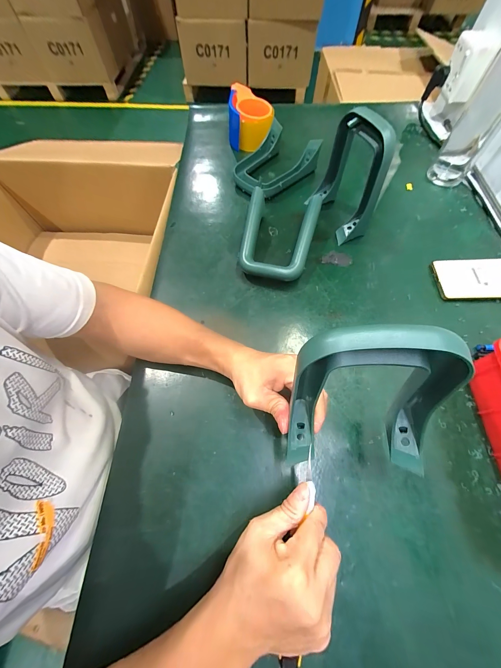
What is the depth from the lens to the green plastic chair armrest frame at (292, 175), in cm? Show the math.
Opposite edges: (319, 139), (266, 199)
Actual span across the view ≈ 16.8 cm
Span in pixels = √((319 - 266)² + (199 - 139)²) = 80 px
Focal length ≈ 250 px
Depth = focal length × actual span / span in pixels = 250 × 16.8 / 80 = 52.5 cm
